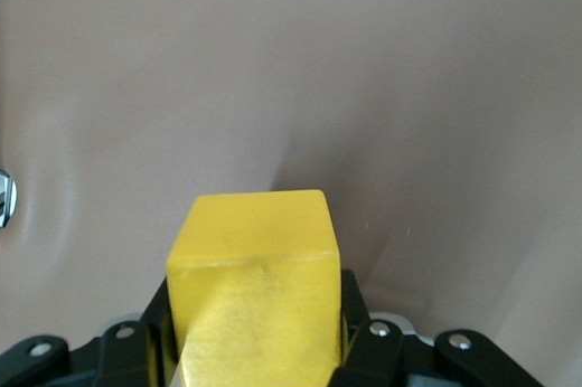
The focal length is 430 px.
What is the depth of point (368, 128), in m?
0.362
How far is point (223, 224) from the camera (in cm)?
14.4
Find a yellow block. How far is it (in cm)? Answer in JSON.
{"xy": [254, 262], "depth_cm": 12.7}
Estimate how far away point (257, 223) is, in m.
0.143
